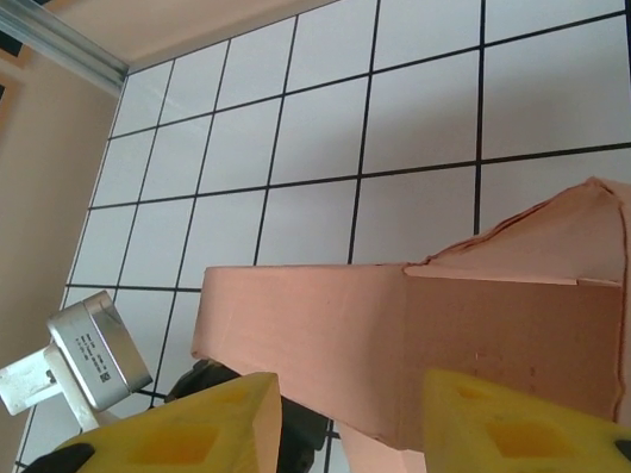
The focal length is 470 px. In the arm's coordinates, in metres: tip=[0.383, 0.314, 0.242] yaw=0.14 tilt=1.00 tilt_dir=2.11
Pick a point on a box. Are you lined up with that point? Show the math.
Box: pixel (436, 337)
Going straight down, the gripper lands at: (387, 399)
Error right in the image ~ 0.012 m
Error up in the image ~ 0.012 m
Image right, in the arm's axes = (cos(yaw), sin(yaw)) = (cos(0.14), sin(0.14)) = (0.990, 0.140)
Image up, in the arm's axes = (-sin(yaw), cos(yaw)) = (-0.140, 0.990)
Move = error right * image right + error up * image up = 0.012 * (0.990, 0.140) + 0.012 * (-0.140, 0.990) = (0.010, 0.014) m
Target = tip + move = (0.383, 0.314) + (0.010, 0.014) = (0.393, 0.328) m
Length of the move = sqrt(0.010**2 + 0.014**2) = 0.017 m
Lined up (within 0.02 m)? 0.017 < 0.02, so yes
